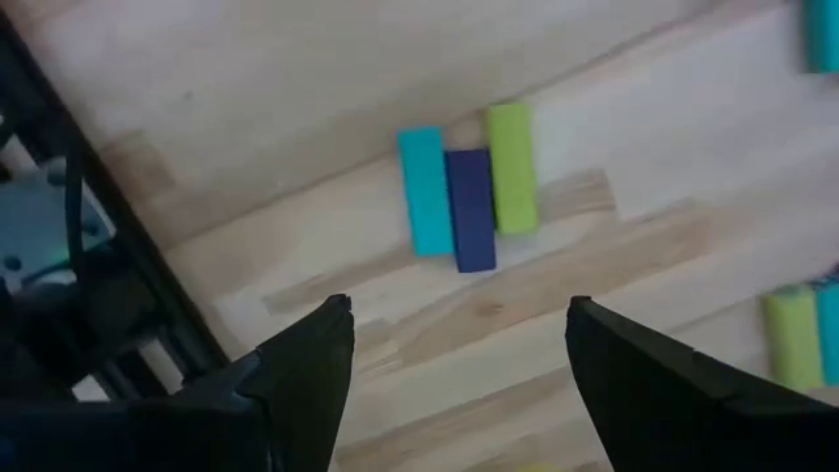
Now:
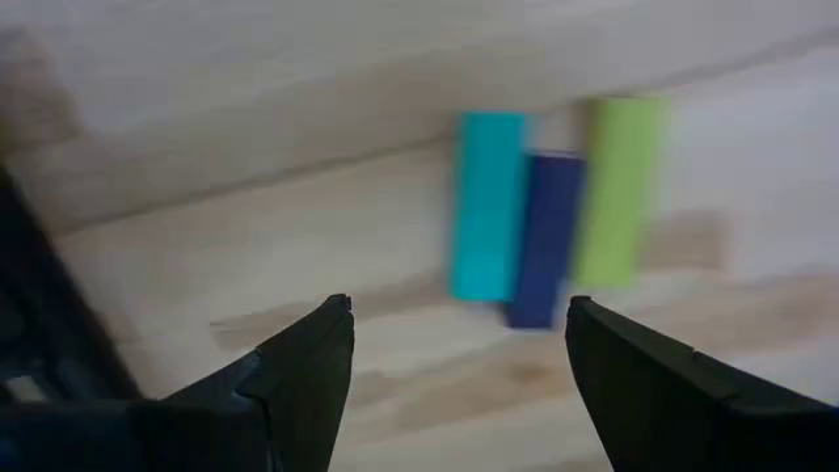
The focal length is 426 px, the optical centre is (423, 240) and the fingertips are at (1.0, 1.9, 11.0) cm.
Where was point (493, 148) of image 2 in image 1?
[422, 152]
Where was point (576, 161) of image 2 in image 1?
[483, 151]
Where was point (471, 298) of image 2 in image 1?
[429, 255]
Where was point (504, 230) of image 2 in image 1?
[440, 204]
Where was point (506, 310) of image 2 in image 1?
[457, 259]
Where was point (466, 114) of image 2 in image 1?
[401, 133]
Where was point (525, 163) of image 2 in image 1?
[445, 157]
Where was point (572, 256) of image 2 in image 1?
[496, 215]
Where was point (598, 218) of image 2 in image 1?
[503, 186]
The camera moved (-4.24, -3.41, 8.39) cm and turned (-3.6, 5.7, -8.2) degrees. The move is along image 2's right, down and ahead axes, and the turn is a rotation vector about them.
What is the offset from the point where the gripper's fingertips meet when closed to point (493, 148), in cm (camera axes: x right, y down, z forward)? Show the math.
In image 1: (422, 152)
Lens distortion: small
Without the rotation = (422, 152) rotated by (3.6, -5.7, 8.2) degrees = (394, 121)
Shift in x = 394 - 493 = -99 px
Pixels from centre = 394 - 423 = -29 px
Depth = (focal length * move right - pixels from centre * move ahead) / shift = (426 * (-4.24) - (-29) * 8.39) / (-99) = (-1806.24 - (-243.31)) / (-99) = -1562.93 / (-99) = 15.8 cm
Right of the camera = (x - centre x) * depth / focal length = (493 - 423) * 15.8 / 426 = 2.6 cm
Down from the camera = (y - centre y) * depth / focal length = (148 - 240) * 15.8 / 426 = -3.4 cm
Offset = (right, down, depth) - fingertips = (2.6, -3.4, 15.8) - (1.0, 1.9, 11.0) = (1.6, -5.3, 4.8) cm
Is that point where the fingertips would close? no
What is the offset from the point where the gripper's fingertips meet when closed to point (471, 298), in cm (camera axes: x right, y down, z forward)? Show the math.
In image 1: (429, 255)
Lens distortion: small
Without the rotation = (429, 255) rotated by (3.6, -5.7, 8.2) degrees = (386, 226)
Shift in x = 386 - 471 = -85 px
Pixels from centre = 386 - 423 = -37 px
Depth = (focal length * move right - pixels from centre * move ahead) / shift = (426 * (-4.24) - (-37) * 8.39) / (-85) = (-1806.24 - (-310.43)) / (-85) = -1495.81 / (-85) = 17.6 cm
Right of the camera = (x - centre x) * depth / focal length = (471 - 423) * 17.6 / 426 = 2.0 cm
Down from the camera = (y - centre y) * depth / focal length = (298 - 240) * 17.6 / 426 = 2.4 cm
Offset = (right, down, depth) - fingertips = (2.0, 2.4, 17.6) - (1.0, 1.9, 11.0) = (1.0, 0.5, 6.6) cm
Is that point where the fingertips would close? no
